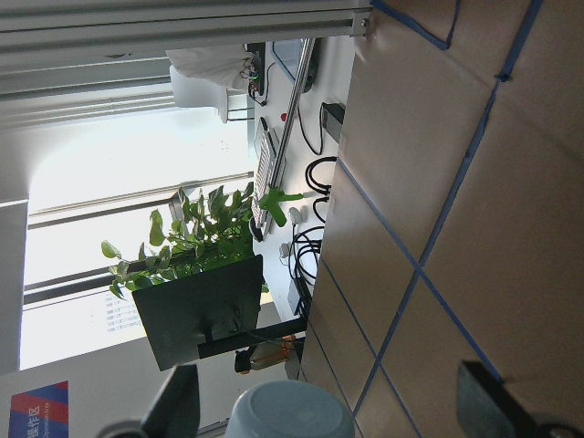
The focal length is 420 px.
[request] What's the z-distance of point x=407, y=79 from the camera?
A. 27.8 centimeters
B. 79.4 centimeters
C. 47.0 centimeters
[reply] C. 47.0 centimeters
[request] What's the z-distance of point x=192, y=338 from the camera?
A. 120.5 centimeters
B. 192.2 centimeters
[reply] A. 120.5 centimeters
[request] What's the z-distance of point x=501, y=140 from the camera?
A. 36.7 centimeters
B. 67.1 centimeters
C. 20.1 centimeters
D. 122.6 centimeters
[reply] A. 36.7 centimeters
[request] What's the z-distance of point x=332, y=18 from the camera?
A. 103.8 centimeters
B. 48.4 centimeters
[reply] B. 48.4 centimeters
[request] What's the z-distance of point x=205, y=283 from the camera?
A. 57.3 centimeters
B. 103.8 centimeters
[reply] B. 103.8 centimeters
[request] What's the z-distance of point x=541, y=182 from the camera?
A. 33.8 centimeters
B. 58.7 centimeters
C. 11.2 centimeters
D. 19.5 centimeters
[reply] A. 33.8 centimeters
